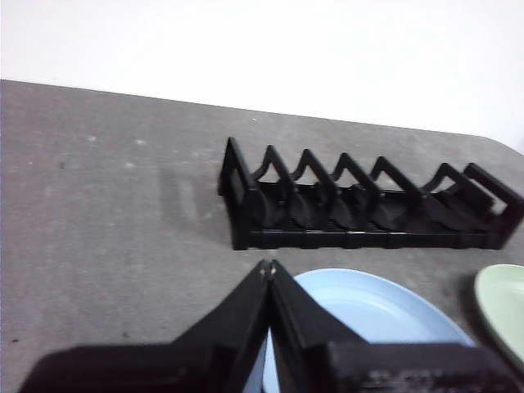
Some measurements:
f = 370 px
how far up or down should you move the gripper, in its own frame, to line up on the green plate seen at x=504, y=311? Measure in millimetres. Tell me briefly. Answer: You'd move 192 millimetres down.
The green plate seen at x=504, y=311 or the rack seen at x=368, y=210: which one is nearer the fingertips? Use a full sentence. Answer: Measured against the green plate seen at x=504, y=311 and the rack seen at x=368, y=210, the gripper tips sit closer to the rack.
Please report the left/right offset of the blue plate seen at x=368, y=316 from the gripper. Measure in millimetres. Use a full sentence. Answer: The side offset from the fingertips to the blue plate seen at x=368, y=316 works out to 95 millimetres right.
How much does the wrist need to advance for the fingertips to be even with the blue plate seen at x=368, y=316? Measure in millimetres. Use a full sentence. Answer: The axial distance from the jaws to the blue plate seen at x=368, y=316 is 179 millimetres.
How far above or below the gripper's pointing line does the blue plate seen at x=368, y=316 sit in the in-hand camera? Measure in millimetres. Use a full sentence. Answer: In the wrist view, the vertical jog that puts the tool tip in line with the blue plate seen at x=368, y=316 is 160 millimetres down.
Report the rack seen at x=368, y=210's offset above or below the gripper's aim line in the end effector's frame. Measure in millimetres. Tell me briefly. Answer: It's 96 millimetres down.
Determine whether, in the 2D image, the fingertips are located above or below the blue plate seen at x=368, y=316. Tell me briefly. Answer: The fingertips appear above the blue plate seen at x=368, y=316 in the 2D image.
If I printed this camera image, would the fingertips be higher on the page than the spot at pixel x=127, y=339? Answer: Yes.
